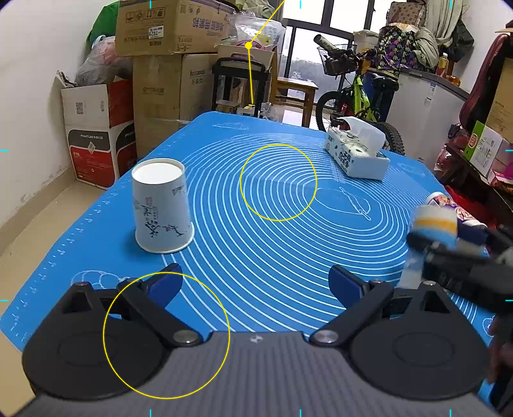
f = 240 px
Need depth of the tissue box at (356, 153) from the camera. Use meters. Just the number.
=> 0.396
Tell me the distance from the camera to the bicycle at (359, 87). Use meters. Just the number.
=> 1.142
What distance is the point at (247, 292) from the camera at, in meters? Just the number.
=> 0.207
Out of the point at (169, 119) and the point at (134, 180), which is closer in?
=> point at (134, 180)
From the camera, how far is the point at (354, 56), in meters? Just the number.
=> 1.122
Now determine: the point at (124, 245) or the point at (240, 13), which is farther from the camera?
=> point at (240, 13)
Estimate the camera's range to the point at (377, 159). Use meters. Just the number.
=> 0.397
